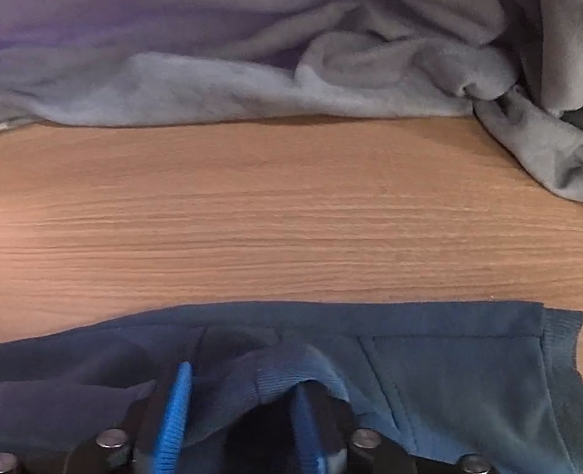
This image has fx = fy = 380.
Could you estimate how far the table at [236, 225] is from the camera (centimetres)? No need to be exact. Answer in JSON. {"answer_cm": 20}
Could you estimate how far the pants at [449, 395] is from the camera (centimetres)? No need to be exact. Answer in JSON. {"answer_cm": 14}
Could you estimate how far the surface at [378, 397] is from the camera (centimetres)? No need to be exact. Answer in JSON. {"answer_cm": 14}
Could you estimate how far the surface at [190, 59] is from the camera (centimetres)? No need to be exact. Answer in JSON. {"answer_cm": 22}
